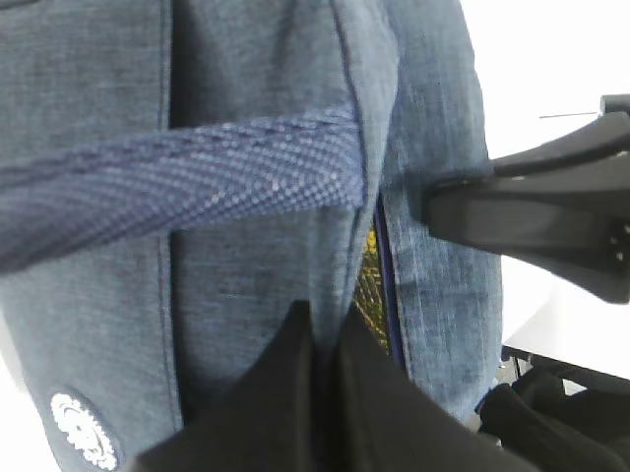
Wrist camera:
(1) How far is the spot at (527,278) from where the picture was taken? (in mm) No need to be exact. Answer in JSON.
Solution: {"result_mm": 629}
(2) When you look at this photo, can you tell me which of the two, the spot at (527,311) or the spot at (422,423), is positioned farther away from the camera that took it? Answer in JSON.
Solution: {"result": "spot at (527,311)"}
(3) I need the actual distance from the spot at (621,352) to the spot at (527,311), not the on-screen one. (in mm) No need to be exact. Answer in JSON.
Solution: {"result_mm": 276}
